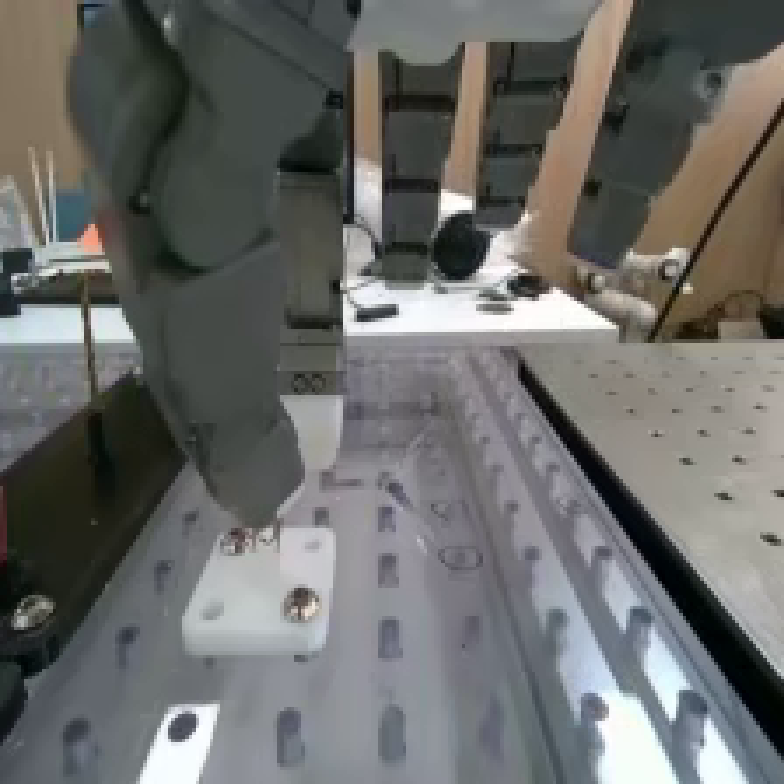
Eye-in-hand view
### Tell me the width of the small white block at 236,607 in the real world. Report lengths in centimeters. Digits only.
4.0

